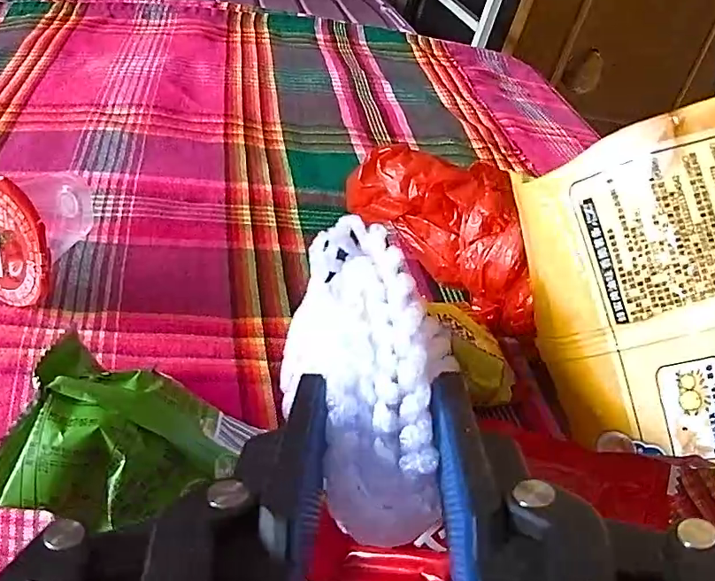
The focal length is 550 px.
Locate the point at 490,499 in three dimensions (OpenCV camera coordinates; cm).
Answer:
(2.0, 3.3, 7.8)

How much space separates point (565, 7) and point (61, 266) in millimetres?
1136

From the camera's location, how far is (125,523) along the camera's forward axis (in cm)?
10.5

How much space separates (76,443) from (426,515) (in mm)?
77

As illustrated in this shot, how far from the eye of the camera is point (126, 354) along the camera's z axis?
0.522ft

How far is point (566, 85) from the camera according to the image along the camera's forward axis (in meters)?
1.142

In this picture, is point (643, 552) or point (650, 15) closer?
point (643, 552)

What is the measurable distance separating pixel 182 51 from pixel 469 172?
22.1cm

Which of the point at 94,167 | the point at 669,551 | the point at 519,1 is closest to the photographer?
the point at 669,551

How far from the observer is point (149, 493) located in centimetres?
10.9

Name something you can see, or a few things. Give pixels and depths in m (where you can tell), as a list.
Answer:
- red wrapper (597, 481): 0.136 m
- jelly cup (4, 233): 0.144 m
- green wrapper (102, 437): 0.107 m
- white foam fruit net (367, 348)
- plaid table (172, 135): 0.245 m
- red plastic bag (438, 215): 0.189 m

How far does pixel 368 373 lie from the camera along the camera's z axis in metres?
0.112

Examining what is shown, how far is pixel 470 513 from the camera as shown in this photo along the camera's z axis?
0.077 metres

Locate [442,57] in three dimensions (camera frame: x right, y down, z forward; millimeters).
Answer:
(67, -183, 398)

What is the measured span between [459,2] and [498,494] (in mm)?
1155

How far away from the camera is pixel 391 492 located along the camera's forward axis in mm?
108

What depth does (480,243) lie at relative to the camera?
0.181 meters

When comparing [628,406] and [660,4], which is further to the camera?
[660,4]
